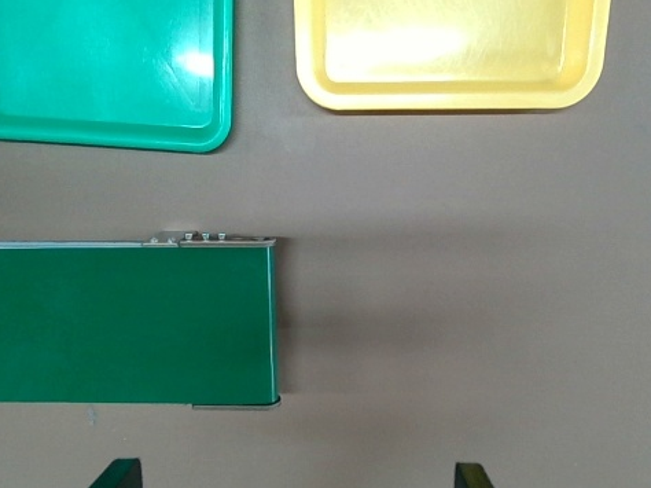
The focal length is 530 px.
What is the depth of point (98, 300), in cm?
47.1
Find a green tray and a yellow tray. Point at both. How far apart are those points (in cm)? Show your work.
Green tray: at (89, 48), depth ≈ 48.1 cm
Yellow tray: at (453, 26), depth ≈ 47.2 cm
Offset in the image plane ≈ 33.0 cm
Depth offset = 48.1 - 47.2 = 0.9 cm
Straight-line distance = √(offset in the image plane² + depth offset²) = √(33.0² + 0.9²) = 33.0 cm
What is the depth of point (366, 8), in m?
0.469
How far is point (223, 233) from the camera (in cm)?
52.4
